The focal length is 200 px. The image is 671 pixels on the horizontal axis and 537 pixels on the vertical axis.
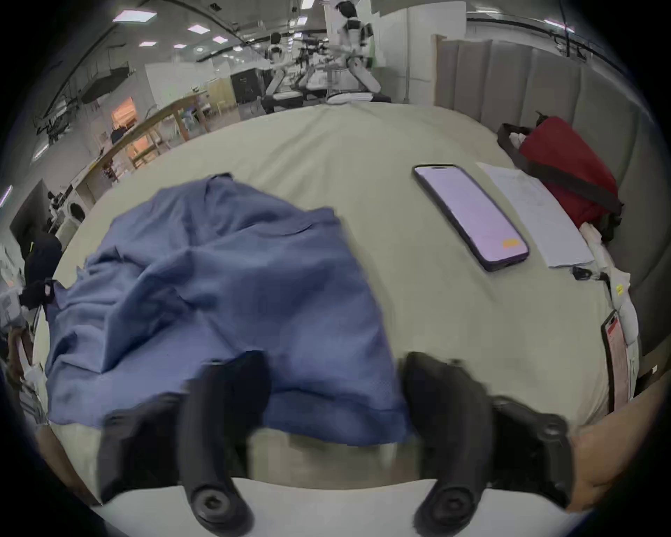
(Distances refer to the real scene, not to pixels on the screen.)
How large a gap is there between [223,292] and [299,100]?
12.152 feet

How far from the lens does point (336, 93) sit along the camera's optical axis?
1658 millimetres

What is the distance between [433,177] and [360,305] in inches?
7.36

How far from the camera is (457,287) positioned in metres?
0.13

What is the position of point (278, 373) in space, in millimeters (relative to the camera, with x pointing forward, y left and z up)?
(92, 30, -55)

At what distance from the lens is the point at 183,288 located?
116mm

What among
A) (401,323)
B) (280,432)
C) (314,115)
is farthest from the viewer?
(314,115)

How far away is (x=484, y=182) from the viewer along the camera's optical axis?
200 millimetres

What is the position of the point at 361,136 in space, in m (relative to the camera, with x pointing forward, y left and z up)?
(0.305, -0.047, 0.239)

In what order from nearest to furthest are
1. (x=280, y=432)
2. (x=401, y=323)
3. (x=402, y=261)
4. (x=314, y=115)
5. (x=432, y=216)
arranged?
(x=280, y=432) < (x=401, y=323) < (x=402, y=261) < (x=432, y=216) < (x=314, y=115)

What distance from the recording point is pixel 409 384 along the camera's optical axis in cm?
8.2

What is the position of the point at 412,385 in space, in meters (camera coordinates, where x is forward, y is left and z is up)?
(0.080, -0.037, -0.056)

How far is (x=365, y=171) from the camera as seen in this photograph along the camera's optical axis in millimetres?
223

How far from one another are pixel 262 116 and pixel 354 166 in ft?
2.19

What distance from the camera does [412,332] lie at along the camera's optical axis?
11.3 centimetres

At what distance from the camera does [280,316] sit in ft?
0.35

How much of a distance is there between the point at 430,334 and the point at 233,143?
53.3 centimetres

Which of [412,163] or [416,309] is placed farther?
[412,163]

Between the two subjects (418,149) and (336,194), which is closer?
(336,194)

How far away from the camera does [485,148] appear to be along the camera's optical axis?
28.1 cm

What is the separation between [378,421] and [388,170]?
248 mm

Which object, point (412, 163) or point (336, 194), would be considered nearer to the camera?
point (336, 194)

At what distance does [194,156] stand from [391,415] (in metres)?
0.64
